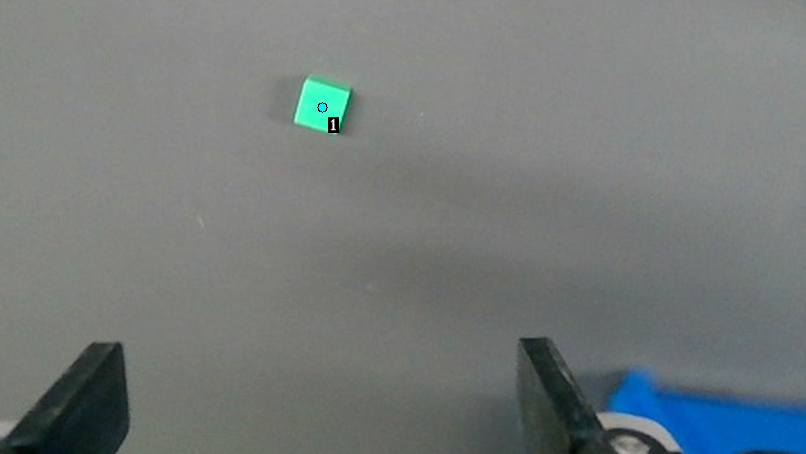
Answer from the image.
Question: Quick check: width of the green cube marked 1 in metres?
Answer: 0.039

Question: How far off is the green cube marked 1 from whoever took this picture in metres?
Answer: 0.543

